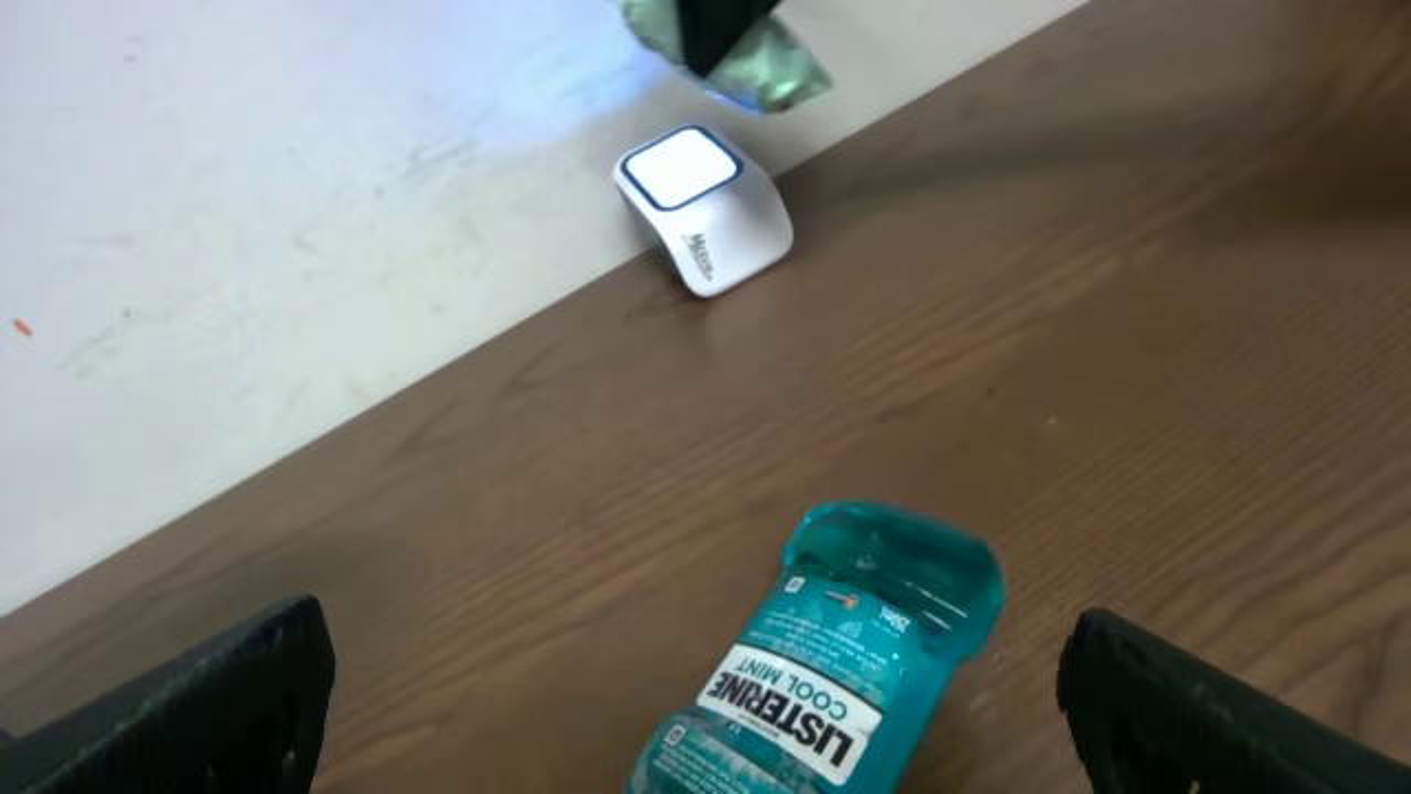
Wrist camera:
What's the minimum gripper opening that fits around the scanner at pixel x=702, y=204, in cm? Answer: I'd estimate 8.6 cm.
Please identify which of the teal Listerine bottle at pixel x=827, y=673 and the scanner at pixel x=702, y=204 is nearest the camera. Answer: The teal Listerine bottle, I think.
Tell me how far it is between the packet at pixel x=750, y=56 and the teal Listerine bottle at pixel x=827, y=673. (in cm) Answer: They're about 28.9 cm apart.
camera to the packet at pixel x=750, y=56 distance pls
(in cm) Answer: The depth is 35.5 cm.
